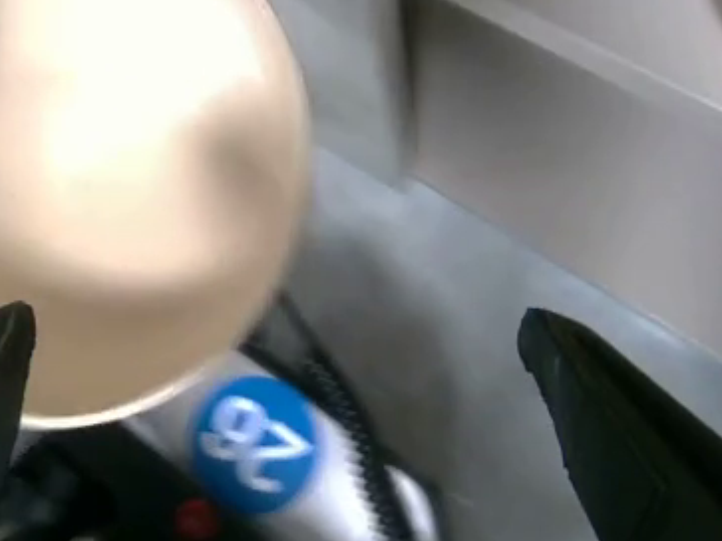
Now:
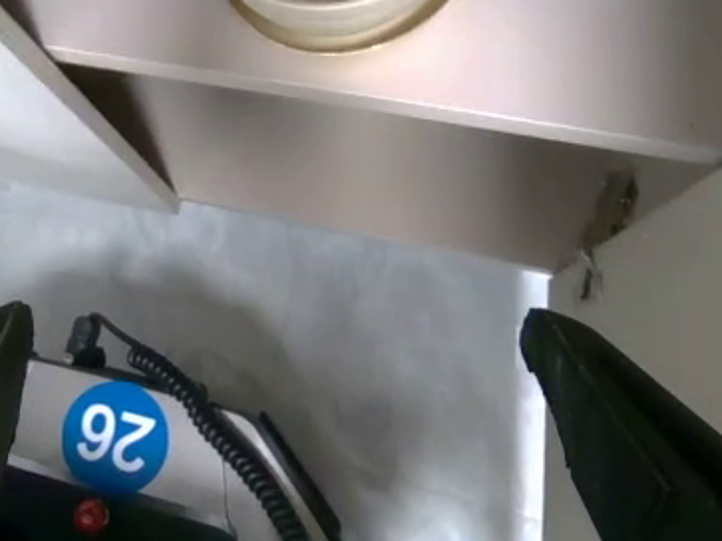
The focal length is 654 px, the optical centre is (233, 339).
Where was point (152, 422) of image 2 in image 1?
[303, 445]
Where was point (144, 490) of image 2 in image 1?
[265, 516]
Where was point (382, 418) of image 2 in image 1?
[540, 504]
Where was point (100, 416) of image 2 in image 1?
[243, 413]
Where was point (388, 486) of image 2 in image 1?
out of view
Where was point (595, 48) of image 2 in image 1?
out of view
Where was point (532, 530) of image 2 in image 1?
out of view
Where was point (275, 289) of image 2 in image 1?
[471, 312]
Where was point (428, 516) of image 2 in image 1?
out of view
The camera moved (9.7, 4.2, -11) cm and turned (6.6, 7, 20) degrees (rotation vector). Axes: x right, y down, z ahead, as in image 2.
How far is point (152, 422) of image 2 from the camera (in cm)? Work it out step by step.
Same point in image 1: (303, 445)
Lens distortion: small
Corrected for the turn = (303, 445) rotated by (-6.6, -7, -20) degrees = (271, 504)
Parallax in x = 271 − 152 = 119 px
Pixels from centre = 271 − 233 = 38 px
Depth = (focal length × move right − pixels from centre × move ahead) / parallax = (654 × 9.7 − 38 × (-11)) / 119 = (6343.8 − (-418)) / 119 = 6761.8 / 119 = 56.8 cm
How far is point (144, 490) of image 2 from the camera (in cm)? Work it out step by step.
Same point in image 1: (265, 516)
Lens distortion: small
Corrected for the turn = (265, 516) rotated by (-6.6, -7, -20) degrees = (260, 589)
Parallax in x = 260 − 144 = 116 px
Pixels from centre = 260 − 233 = 27 px
Depth = (focal length × move right − pixels from centre × move ahead) / parallax = (654 × 9.7 − 27 × (-11)) / 116 = (6343.8 − (-297)) / 116 = 6640.8 / 116 = 57.2 cm
